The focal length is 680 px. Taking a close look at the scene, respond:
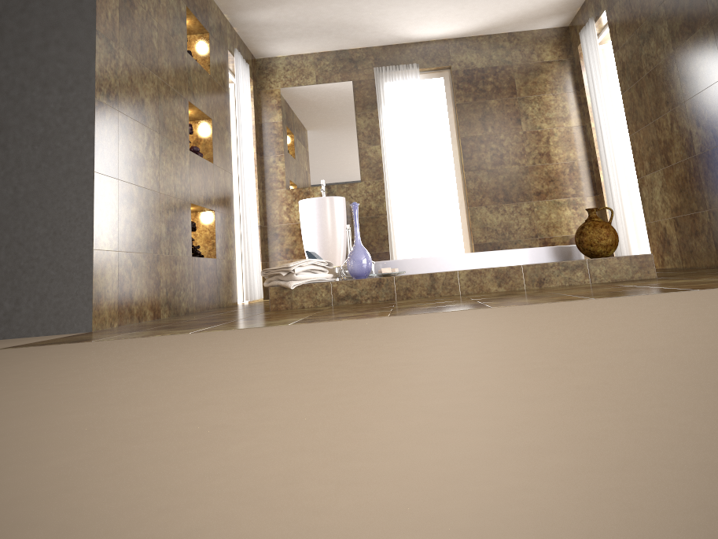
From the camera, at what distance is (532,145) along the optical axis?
267 inches

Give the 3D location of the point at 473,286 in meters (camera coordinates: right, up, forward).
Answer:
(0.59, -0.08, 3.65)

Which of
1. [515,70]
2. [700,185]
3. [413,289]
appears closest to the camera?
[413,289]

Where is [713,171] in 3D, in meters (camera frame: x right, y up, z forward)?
(2.18, 0.59, 4.16)

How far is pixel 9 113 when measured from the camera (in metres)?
3.20

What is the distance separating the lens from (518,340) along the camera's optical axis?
128 centimetres

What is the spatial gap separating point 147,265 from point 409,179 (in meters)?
3.56

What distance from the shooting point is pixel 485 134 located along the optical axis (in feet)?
22.4

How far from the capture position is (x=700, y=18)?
12.8 feet

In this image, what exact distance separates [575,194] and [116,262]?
476 cm

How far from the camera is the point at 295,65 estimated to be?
696cm

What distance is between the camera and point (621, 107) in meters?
6.42

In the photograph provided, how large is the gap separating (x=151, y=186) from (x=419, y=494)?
3.68 m

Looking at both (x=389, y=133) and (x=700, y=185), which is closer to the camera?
(x=700, y=185)

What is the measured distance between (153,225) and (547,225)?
13.7ft

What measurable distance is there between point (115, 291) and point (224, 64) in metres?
2.90

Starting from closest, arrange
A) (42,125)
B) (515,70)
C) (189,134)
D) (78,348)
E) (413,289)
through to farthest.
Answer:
1. (78,348)
2. (42,125)
3. (413,289)
4. (189,134)
5. (515,70)

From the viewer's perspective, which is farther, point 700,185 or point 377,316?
point 700,185

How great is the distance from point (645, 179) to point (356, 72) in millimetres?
3070

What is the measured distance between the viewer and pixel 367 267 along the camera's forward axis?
3.72m

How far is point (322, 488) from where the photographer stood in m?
0.50

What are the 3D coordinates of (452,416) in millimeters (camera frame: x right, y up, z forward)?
(87, -132, 685)

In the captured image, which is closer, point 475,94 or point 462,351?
point 462,351
